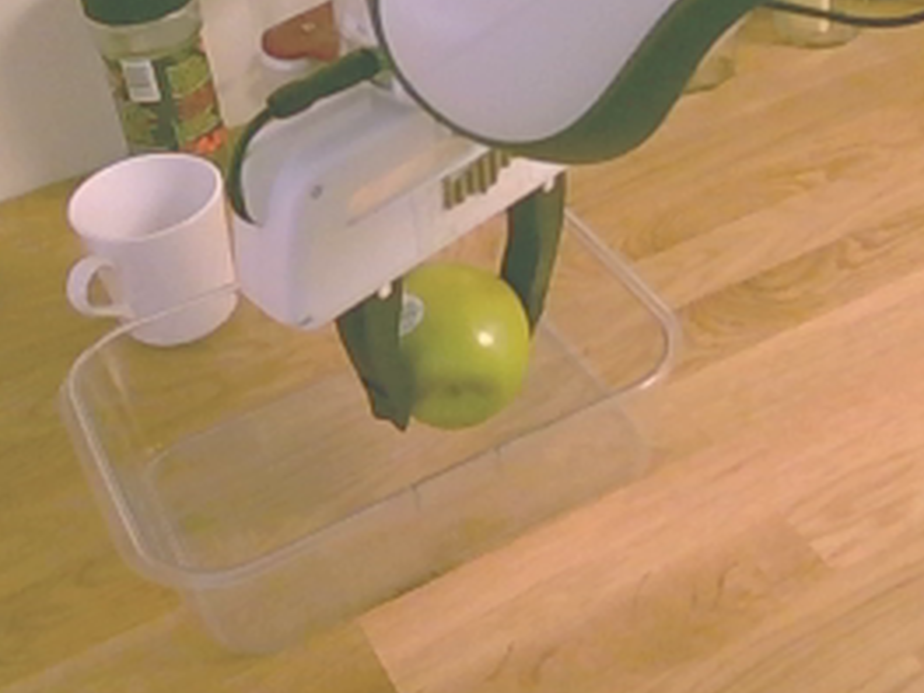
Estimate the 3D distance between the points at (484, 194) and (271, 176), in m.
0.105
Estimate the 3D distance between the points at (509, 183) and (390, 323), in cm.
7.6
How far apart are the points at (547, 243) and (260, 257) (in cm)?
16.4
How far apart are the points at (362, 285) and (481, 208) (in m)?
0.063
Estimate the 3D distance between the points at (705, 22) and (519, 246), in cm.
30.4
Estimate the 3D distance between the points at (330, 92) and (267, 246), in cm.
6.1
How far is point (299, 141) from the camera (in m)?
0.485
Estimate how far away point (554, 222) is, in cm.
62.7
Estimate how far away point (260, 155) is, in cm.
47.6
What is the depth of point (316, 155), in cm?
48.1
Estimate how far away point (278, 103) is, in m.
0.473
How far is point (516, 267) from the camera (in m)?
0.637
